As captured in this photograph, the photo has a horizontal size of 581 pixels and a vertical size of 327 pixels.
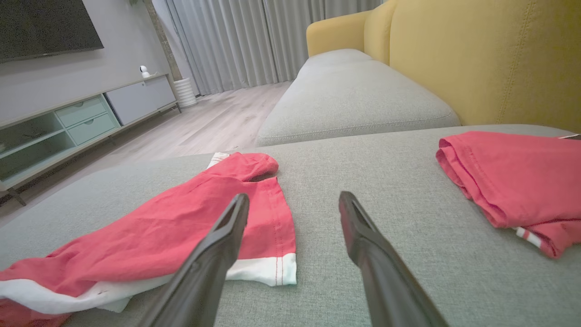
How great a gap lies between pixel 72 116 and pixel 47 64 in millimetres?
608

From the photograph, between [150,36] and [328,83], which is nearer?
[328,83]

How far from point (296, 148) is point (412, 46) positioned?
0.872 meters

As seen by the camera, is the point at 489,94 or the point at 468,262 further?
the point at 489,94

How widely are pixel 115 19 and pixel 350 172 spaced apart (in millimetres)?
3415

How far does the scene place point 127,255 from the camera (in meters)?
0.197

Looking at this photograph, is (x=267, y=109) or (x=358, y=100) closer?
(x=358, y=100)

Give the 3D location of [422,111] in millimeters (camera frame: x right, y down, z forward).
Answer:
(328, -173, 549)

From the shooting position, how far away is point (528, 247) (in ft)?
0.558

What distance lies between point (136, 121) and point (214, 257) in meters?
2.764

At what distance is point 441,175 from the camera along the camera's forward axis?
0.262 m

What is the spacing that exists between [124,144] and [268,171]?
2.504 meters

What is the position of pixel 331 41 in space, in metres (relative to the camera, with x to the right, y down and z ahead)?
(0.438, -1.524, 2.408)

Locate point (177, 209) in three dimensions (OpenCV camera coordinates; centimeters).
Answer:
(-11.8, 2.9, 23.2)

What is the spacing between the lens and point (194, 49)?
3.492 meters

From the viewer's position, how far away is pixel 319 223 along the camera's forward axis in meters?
0.229

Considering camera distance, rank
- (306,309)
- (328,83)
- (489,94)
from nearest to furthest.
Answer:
(306,309), (489,94), (328,83)

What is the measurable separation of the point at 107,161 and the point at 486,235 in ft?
7.654

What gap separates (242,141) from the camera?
1.584 metres

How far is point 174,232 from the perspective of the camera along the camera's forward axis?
217 mm

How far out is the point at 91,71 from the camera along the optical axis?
2.132 metres

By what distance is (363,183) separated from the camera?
0.271m

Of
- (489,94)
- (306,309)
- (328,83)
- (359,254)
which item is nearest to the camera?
(359,254)
